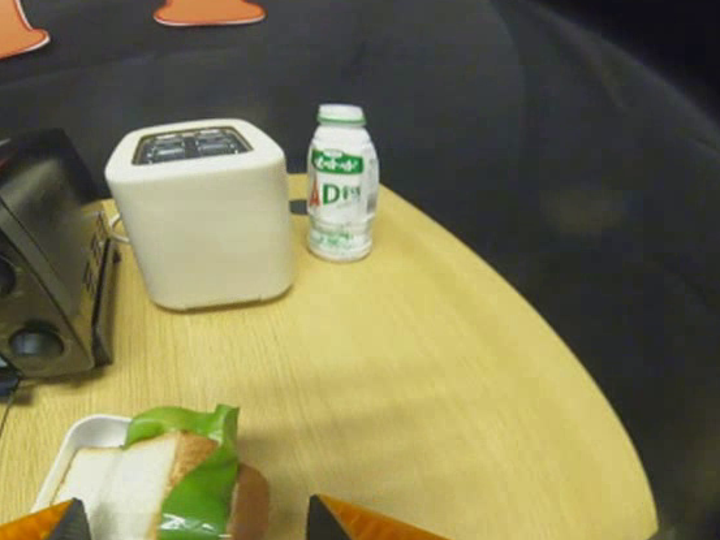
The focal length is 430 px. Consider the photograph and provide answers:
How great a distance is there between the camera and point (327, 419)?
250 millimetres

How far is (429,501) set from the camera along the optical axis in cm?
21.6

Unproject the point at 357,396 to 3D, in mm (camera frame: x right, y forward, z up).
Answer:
(1, 270, -93)

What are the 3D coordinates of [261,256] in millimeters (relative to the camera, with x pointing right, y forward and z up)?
(-70, 300, 11)

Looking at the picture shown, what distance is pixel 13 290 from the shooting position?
0.168 meters

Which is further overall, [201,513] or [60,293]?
[60,293]

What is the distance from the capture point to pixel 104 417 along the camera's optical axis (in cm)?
18.1

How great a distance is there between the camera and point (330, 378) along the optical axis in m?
0.278

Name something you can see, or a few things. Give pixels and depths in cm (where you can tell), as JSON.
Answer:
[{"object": "green label", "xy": [339, 162], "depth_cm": 34.0}, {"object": "round wooden table", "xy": [419, 397], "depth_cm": 27.8}, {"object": "white pop-up toaster", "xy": [206, 216], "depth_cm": 26.4}, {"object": "small white plate", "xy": [85, 440]}]

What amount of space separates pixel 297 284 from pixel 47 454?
0.245 meters

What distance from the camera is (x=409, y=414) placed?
0.265 m

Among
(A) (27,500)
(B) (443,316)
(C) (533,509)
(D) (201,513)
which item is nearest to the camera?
(D) (201,513)

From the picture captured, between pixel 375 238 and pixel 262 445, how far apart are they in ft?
0.874

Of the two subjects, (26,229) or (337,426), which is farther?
(337,426)

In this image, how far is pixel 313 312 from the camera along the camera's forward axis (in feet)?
1.080

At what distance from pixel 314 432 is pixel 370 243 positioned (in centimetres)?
21.1

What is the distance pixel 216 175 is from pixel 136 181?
0.050m

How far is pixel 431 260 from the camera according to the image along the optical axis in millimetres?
414
